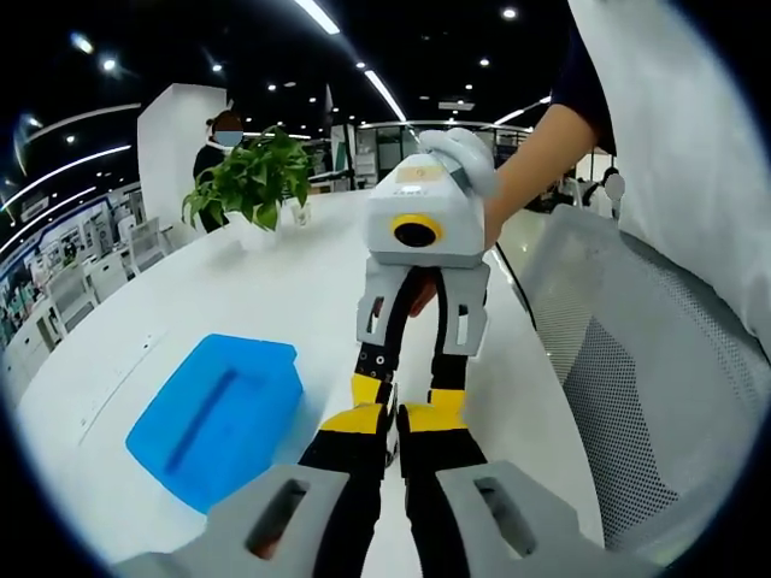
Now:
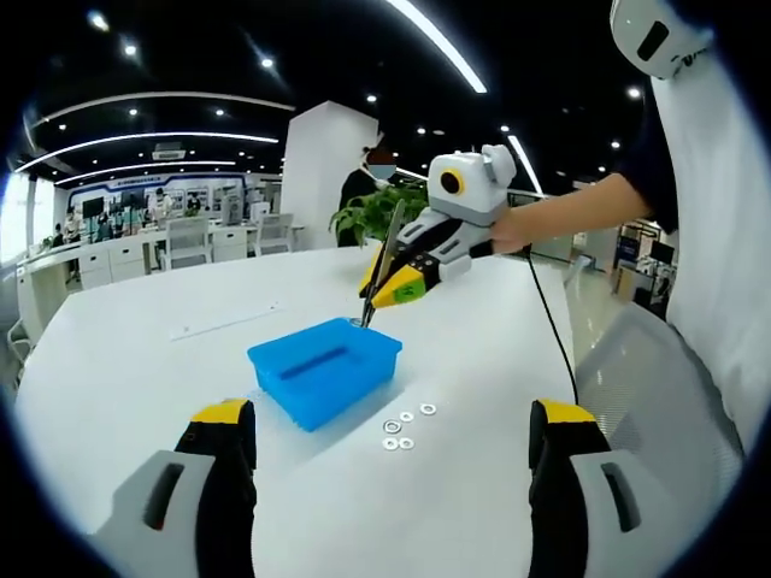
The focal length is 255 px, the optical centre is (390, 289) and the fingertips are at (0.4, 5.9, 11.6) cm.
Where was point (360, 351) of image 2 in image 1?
[252, 370]
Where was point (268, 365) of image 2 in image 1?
[154, 453]
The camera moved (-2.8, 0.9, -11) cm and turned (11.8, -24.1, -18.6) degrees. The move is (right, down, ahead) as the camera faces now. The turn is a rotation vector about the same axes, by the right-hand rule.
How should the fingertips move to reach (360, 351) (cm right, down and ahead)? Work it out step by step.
In image 1: (252, 370)
Lens distortion: significant, but it mostly cancels in the depth
With the camera's turn undone = (252, 370) rotated by (-11.8, 24.1, 18.6) degrees = (340, 386)
Shift in y = 386 - 351 = 35 px
Pixels from centre = 386 - 289 = 97 px
Depth = (focal length * move down - pixels from centre * move ahead) / shift = (255 * 0.9 - 97 * (-11)) / 35 = (229.5 - (-1067)) / 35 = 1296.5 / 35 = 37.0 cm
Right of the camera ~ -4.5 cm
Down from the camera ~ 9.2 cm
Offset = (right, down, depth) - fingertips = (-4.5, 9.2, 37.0) - (0.4, 5.9, 11.6) = (-4.9, 3.3, 25.4) cm
Between the fingers? no
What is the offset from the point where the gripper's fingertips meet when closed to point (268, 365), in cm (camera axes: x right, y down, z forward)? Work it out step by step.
In image 1: (154, 453)
Lens distortion: too large to triangulate
Estimated depth ~ 28.8 cm
Right of the camera ~ -15.7 cm
Down from the camera ~ 9.7 cm
Offset = (right, down, depth) - fingertips = (-15.7, 9.7, 28.8) - (0.4, 5.9, 11.6) = (-16.1, 3.8, 17.2) cm
Between the fingers? no
